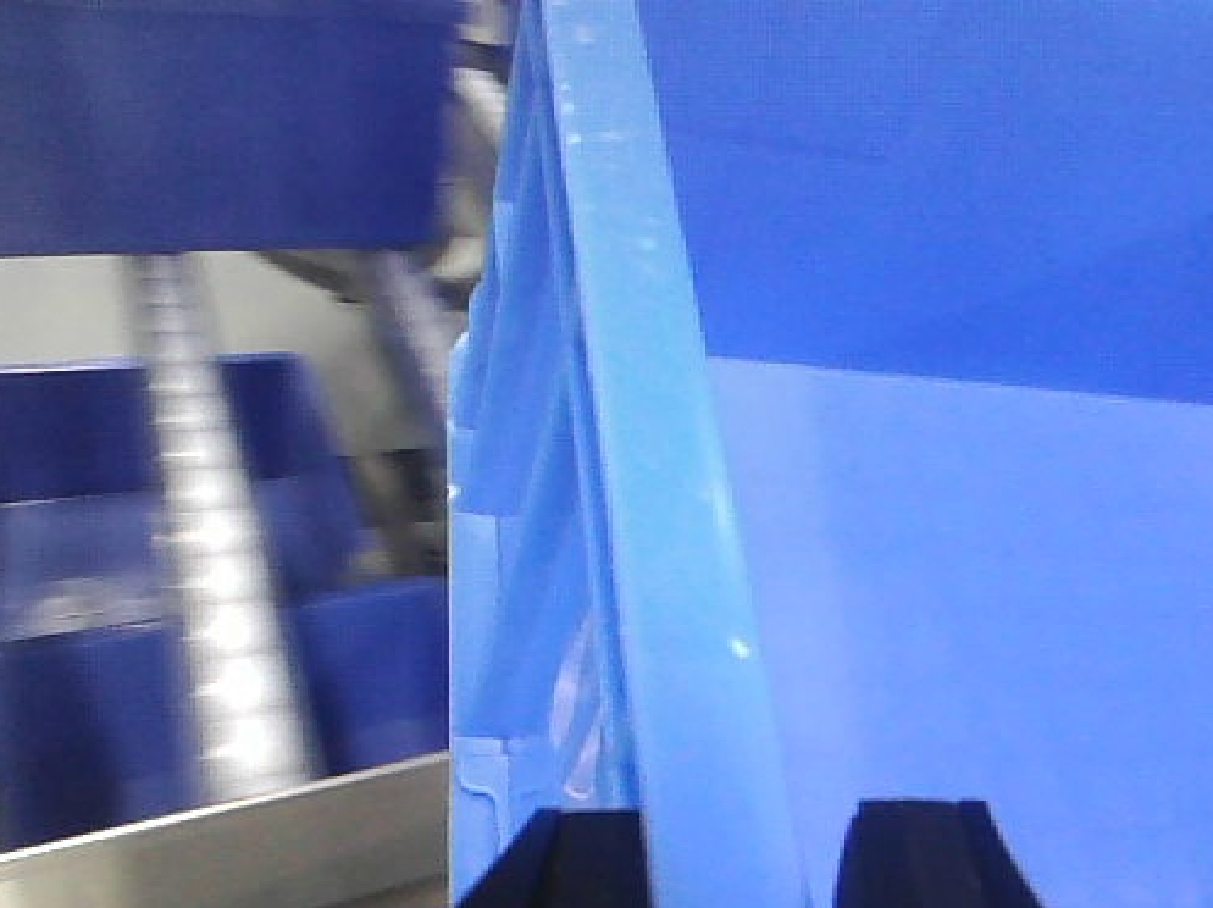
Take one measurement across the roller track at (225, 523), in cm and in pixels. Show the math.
Physical span ≈ 4.5 cm
Edges: (163, 533), (259, 519)
Apparent span = √((259 - 163)² + (533 - 519)²) = 97 px
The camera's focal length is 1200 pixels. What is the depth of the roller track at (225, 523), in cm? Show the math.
Distance from the camera = focal length · physical span / apparent span = 1200 · 4.5 / 97 = 55.7 cm
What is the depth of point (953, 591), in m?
0.348
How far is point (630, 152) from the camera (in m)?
0.147
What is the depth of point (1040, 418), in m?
0.382
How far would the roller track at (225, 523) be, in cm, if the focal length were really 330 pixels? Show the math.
Distance from the camera = focal length · physical span / apparent span = 330 · 4.5 / 97 = 15.3 cm
